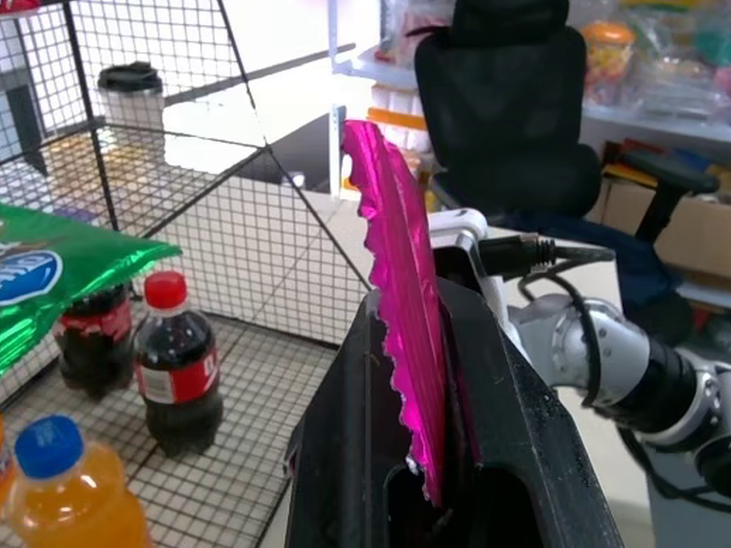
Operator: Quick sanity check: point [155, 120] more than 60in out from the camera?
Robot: No.
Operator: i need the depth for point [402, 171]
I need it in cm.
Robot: Roughly 7.5cm.
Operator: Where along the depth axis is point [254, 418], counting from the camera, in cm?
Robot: Maybe 47.9cm.
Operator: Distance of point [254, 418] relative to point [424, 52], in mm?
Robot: About 1087mm apart.
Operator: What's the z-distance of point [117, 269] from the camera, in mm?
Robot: It's 268mm away.
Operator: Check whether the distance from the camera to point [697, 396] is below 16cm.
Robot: No.
